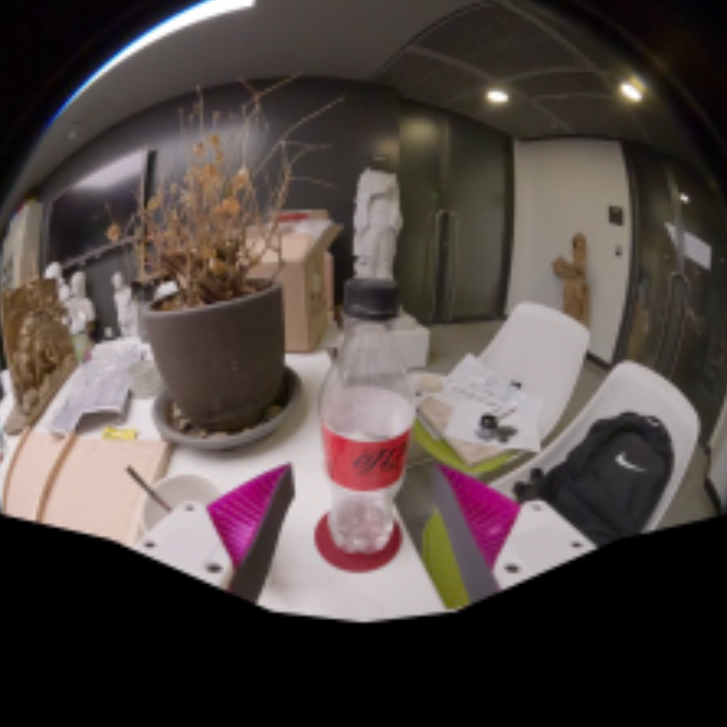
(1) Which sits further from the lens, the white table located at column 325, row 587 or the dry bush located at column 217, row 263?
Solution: dry bush
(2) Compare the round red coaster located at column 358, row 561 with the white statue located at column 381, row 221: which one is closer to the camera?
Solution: round red coaster
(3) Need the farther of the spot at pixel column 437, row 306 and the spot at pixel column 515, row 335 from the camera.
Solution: spot at pixel column 437, row 306
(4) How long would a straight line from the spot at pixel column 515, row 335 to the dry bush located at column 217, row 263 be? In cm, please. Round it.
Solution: 104
